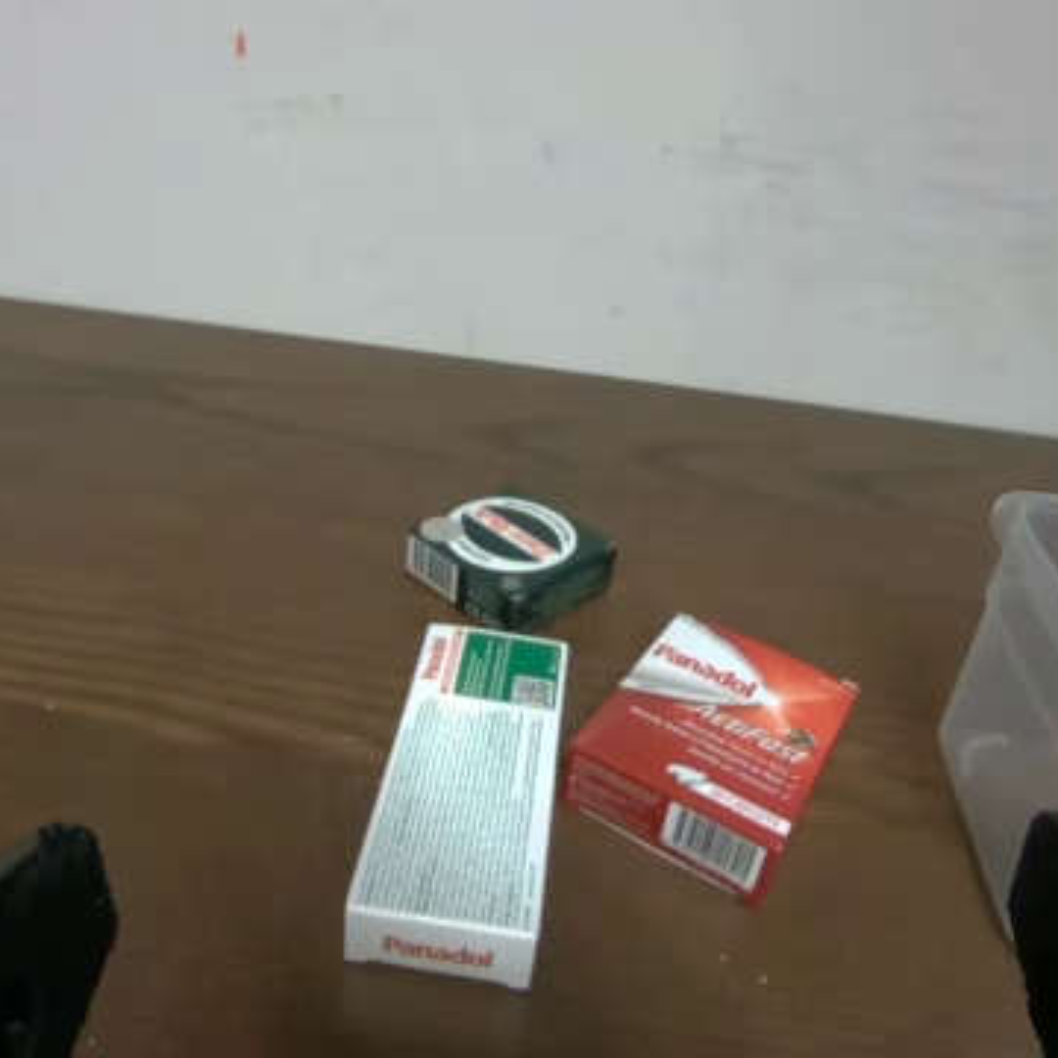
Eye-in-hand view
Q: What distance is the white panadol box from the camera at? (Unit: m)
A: 0.279
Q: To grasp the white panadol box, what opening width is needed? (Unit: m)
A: 0.050
